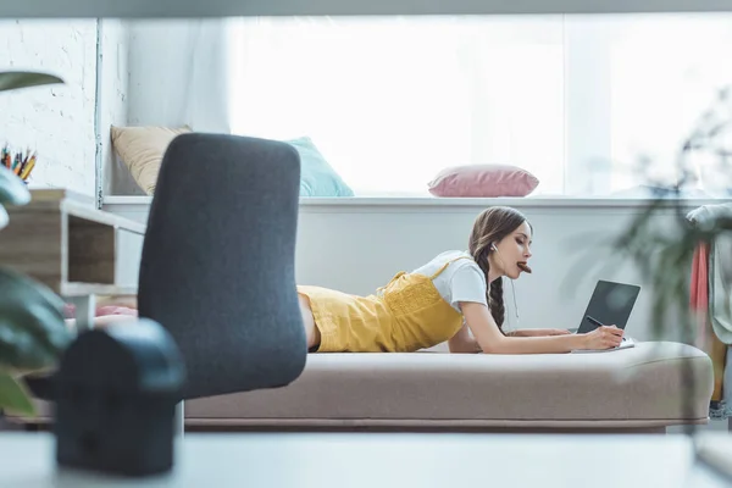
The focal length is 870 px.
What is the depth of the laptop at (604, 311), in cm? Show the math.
Opposite edges: (627, 284), (617, 348)
Real size ~ 18.2 cm
Size in pixels = sqrt((627 - 617)**2 + (348 - 284)**2) = 65 px
Depth = focal length * real size / size in pixels = 870 * 18.2 / 65 = 243.6 cm
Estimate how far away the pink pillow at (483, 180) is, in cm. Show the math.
Opposite edges: (427, 184), (539, 184)
Real size ~ 40.3 cm
Size in pixels = 539 - 427 = 112 px
Depth = focal length * real size / size in pixels = 870 * 40.3 / 112 = 313.0 cm
